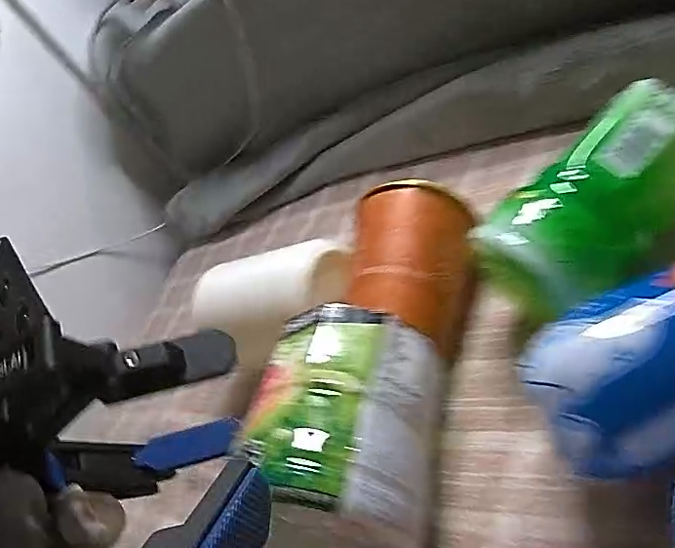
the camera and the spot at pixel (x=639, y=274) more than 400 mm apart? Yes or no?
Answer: No
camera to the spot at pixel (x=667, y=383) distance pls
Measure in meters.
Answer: Around 0.162 m
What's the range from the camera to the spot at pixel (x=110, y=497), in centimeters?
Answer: Around 26.1 cm
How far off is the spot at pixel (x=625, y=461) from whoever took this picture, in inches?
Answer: Around 6.7 in
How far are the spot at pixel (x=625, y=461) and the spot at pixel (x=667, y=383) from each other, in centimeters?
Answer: Around 3.0 cm
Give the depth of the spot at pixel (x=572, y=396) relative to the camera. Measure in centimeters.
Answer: Around 17.7 cm
